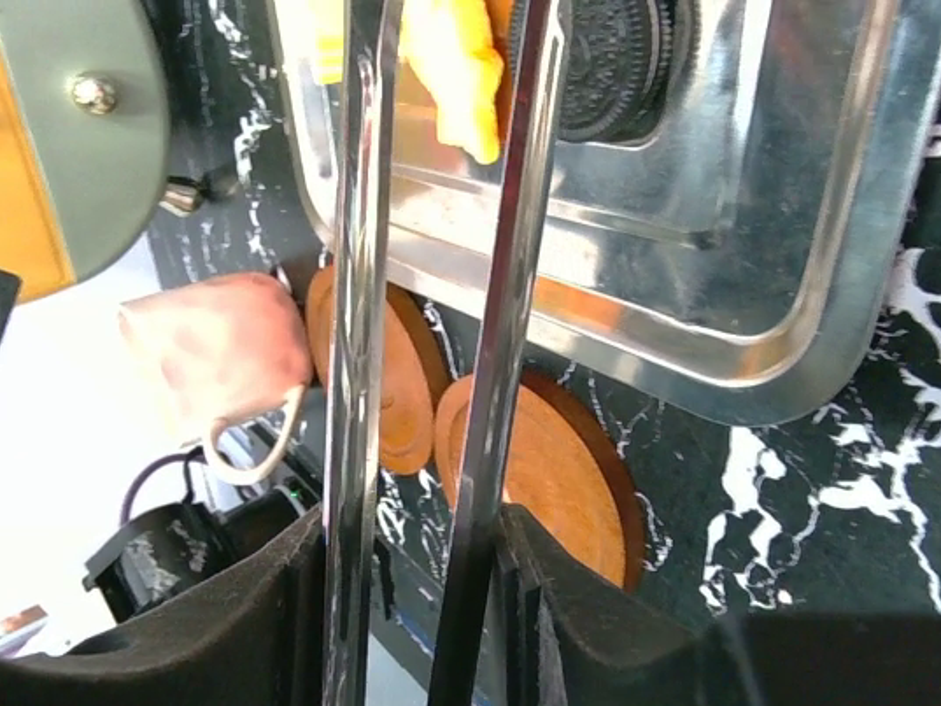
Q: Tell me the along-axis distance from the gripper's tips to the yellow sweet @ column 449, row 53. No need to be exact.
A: It's 13 centimeters.
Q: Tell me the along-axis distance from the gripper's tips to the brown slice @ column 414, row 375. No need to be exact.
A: It's 13 centimeters.
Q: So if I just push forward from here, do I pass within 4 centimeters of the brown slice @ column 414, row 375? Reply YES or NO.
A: NO
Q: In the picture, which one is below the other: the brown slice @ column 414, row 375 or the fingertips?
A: In the picture, the fingertips are below the brown slice @ column 414, row 375.
